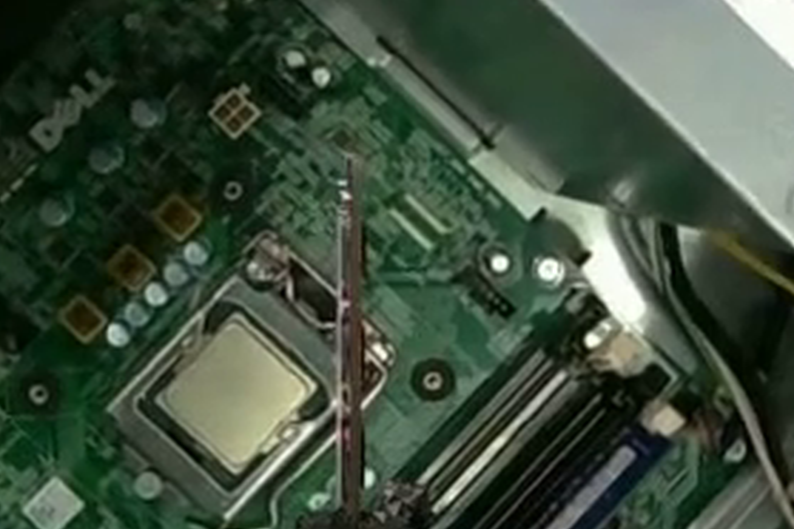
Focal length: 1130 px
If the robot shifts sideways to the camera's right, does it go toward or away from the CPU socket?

away from

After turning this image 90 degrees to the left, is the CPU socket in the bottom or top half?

bottom

